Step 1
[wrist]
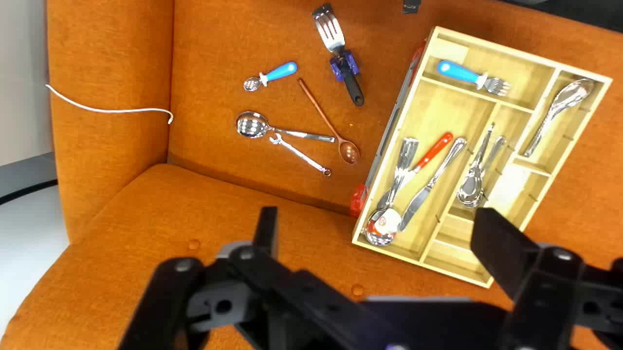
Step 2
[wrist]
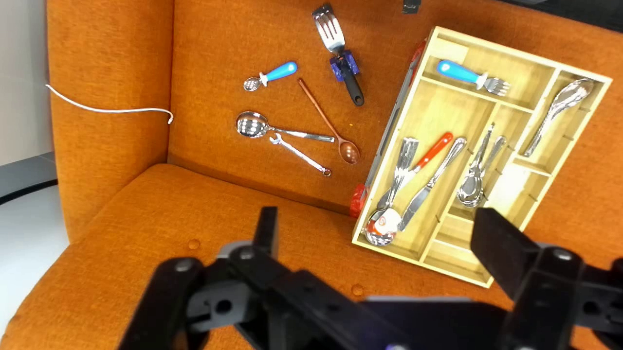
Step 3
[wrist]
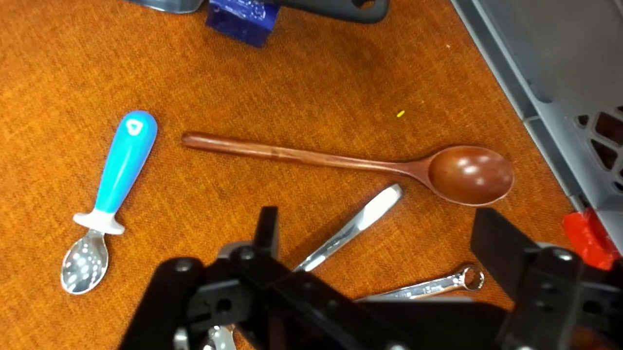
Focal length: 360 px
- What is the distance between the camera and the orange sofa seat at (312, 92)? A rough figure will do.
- The distance from the camera to the orange sofa seat at (312, 92) is 26cm.
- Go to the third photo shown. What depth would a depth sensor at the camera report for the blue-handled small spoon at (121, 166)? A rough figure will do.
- The camera is separated from the blue-handled small spoon at (121, 166) by 23cm.
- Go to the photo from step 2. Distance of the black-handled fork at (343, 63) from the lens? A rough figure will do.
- The depth of the black-handled fork at (343, 63) is 74cm.
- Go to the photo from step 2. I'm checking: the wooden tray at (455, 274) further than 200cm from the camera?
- No.
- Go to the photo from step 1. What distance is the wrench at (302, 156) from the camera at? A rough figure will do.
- The picture puts the wrench at (302, 156) at a depth of 87cm.
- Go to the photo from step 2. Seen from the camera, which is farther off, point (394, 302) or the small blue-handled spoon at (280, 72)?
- Of the two, point (394, 302) and the small blue-handled spoon at (280, 72), the farther is the small blue-handled spoon at (280, 72).
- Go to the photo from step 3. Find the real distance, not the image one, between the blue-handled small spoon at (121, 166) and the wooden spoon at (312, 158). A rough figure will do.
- The vector from the blue-handled small spoon at (121, 166) to the wooden spoon at (312, 158) has a length of 12cm.
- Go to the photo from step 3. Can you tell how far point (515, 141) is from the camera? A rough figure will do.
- From the look of it, point (515, 141) is 27cm from the camera.
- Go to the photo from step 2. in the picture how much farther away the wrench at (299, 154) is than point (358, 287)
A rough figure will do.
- Behind point (358, 287), at a greater camera distance, sits the wrench at (299, 154), by 13cm.
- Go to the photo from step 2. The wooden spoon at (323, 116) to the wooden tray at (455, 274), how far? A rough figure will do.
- The wooden tray at (455, 274) lies at a distance from the wooden spoon at (323, 116) of about 45cm.
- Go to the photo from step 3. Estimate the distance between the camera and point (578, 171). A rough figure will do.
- From the look of it, point (578, 171) is 25cm from the camera.
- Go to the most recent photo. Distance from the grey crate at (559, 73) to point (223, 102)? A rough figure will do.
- Taking depth into account, point (223, 102) and the grey crate at (559, 73) are 23cm apart.
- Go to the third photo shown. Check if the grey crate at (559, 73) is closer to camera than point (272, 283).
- No.
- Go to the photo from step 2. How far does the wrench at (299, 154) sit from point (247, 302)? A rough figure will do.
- Going straight from point (247, 302) to the wrench at (299, 154) covers 76cm.
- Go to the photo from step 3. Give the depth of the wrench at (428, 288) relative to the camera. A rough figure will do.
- From the lens, the wrench at (428, 288) is about 26cm away.
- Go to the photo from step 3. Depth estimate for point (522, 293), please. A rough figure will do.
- The z-distance from the camera to point (522, 293) is 9cm.
